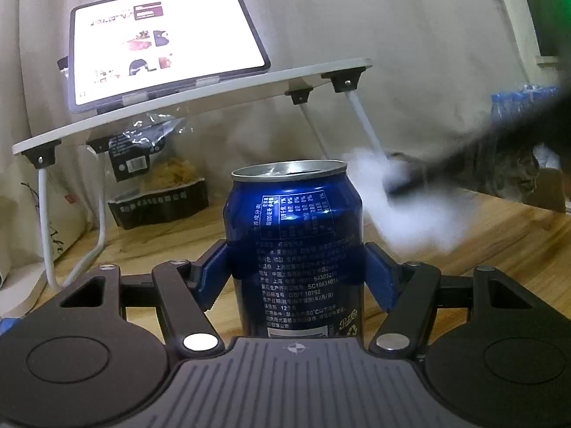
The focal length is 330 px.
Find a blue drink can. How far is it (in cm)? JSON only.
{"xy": [292, 217], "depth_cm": 11.2}
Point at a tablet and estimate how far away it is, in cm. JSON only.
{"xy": [137, 48], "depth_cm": 34.4}
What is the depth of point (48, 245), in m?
0.309
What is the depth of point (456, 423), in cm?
3.6
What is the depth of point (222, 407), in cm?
4.3
